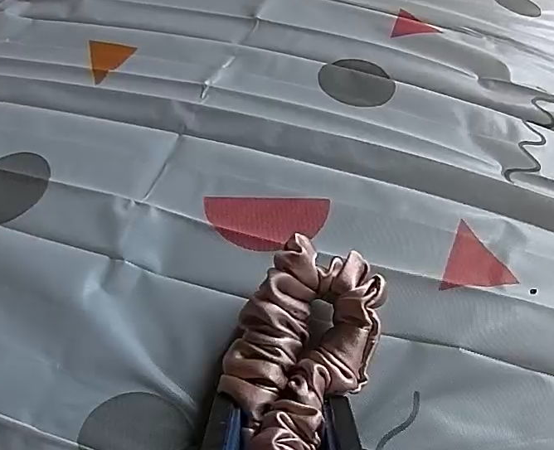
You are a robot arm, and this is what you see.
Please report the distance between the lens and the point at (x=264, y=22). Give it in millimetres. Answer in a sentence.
From the viewpoint of this photo, the point at (x=264, y=22) is 221 millimetres away.
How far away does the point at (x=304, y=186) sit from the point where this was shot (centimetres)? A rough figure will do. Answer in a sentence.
The distance from the camera to the point at (x=304, y=186) is 16 centimetres.
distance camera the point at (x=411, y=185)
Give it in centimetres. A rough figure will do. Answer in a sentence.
In this image, the depth of the point at (x=411, y=185) is roughly 17 centimetres.
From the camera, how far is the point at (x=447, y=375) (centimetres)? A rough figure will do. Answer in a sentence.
Measured from the camera, the point at (x=447, y=375) is 13 centimetres away.
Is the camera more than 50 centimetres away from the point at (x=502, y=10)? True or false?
False.
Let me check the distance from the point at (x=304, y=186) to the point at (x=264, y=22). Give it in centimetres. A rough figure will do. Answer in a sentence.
The vector from the point at (x=304, y=186) to the point at (x=264, y=22) has a length of 10 centimetres.
